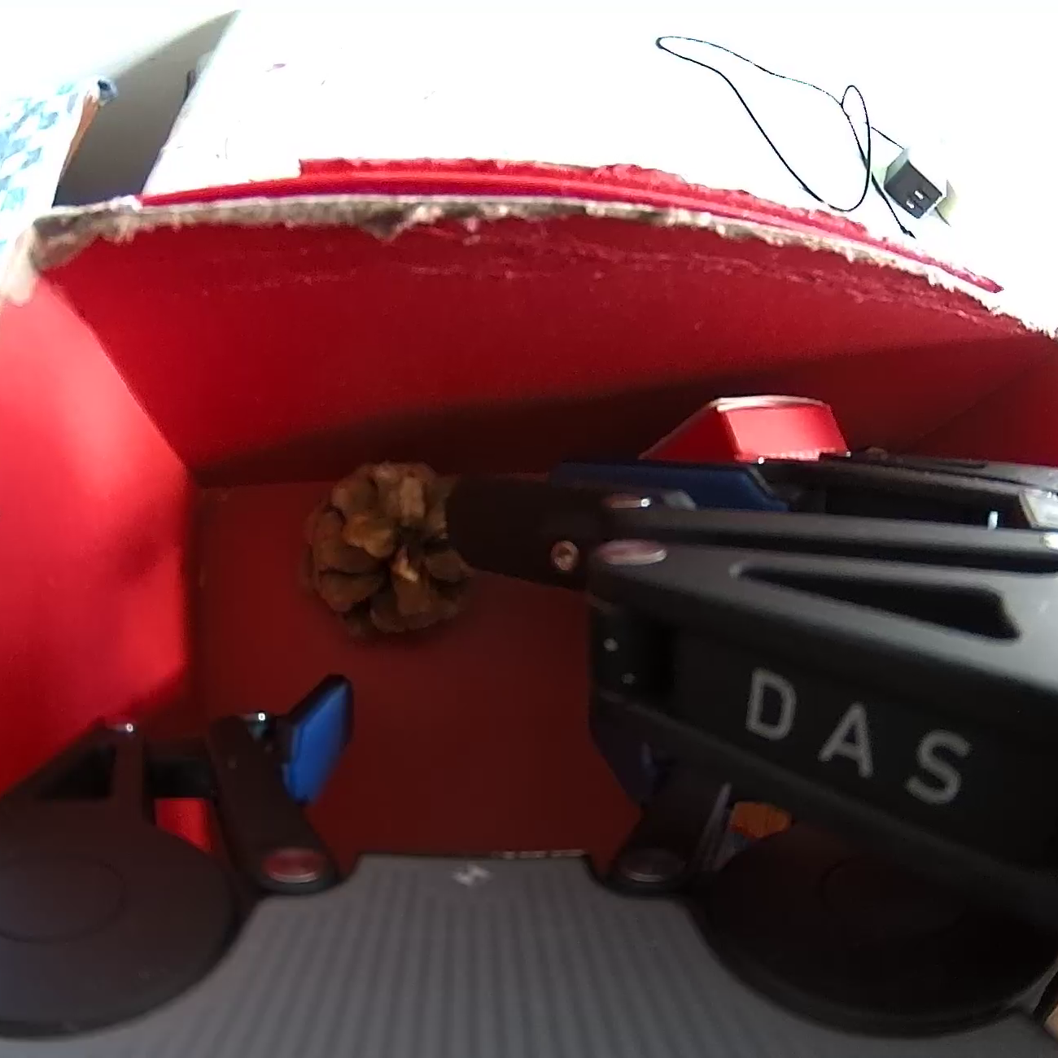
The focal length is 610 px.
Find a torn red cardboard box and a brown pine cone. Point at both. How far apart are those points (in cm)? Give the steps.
Torn red cardboard box: at (75, 505), depth ≈ 10.5 cm
Brown pine cone: at (388, 558), depth ≈ 16.9 cm
Gap in the image plane ≈ 5.9 cm
Depth gap = 16.9 − 10.5 = 6.4 cm
Distance = √(gap in the image plane² + depth gap²) = √(5.9² + 6.4²) = 8.7 cm
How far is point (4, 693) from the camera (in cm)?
7.5
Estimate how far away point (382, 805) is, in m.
0.176
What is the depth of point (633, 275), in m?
0.111
